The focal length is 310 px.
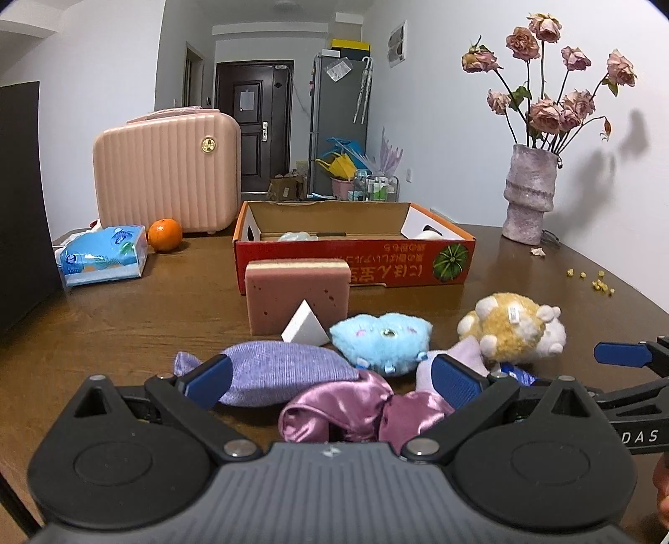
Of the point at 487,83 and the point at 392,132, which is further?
the point at 392,132

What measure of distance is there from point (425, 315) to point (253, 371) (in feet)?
0.743

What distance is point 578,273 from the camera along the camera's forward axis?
51.6cm

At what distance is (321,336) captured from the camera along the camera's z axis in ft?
0.937

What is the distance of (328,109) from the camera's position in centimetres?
270.6

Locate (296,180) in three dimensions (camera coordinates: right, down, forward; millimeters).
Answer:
(-498, -1376, 4169)

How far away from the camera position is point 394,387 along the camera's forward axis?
248 millimetres

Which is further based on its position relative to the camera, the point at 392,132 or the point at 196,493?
the point at 392,132

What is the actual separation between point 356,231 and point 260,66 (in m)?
4.534

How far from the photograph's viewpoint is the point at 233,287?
0.391 m

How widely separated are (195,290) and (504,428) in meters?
0.384

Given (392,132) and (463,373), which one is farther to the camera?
(392,132)

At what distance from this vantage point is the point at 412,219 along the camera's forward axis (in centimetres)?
58.5

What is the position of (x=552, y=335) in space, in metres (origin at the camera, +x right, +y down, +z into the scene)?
(0.206, 0.052, 0.238)

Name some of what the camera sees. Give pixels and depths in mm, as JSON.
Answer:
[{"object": "pink suitcase", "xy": [167, 176], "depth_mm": 491}, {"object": "wooden dining table", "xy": [126, 327], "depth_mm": 292}, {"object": "grey refrigerator", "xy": [339, 121], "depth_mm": 2776}, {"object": "dark entrance door", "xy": [255, 121], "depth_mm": 4156}]

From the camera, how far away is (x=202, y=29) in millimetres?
2734

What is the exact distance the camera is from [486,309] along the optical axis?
0.218 metres

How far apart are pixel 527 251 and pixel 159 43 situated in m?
2.965
